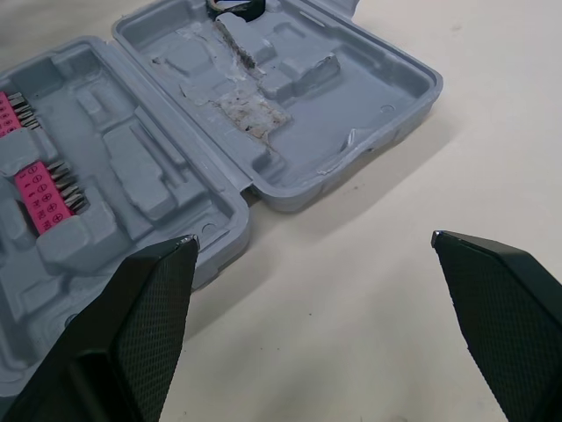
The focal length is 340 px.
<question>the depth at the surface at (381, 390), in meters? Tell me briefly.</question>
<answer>Looks like 0.137 m.</answer>
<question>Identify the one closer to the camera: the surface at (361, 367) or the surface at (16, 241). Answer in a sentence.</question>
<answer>Pretty sure it's the surface at (361, 367).</answer>
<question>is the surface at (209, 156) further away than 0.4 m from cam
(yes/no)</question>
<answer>No.</answer>
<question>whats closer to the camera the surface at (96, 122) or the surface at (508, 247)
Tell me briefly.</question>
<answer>Closer: the surface at (508, 247)</answer>
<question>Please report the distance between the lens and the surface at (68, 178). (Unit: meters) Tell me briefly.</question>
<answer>Approximately 0.189 m.</answer>
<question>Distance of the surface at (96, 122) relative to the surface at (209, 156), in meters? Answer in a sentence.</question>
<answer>I'd say 0.094 m.</answer>
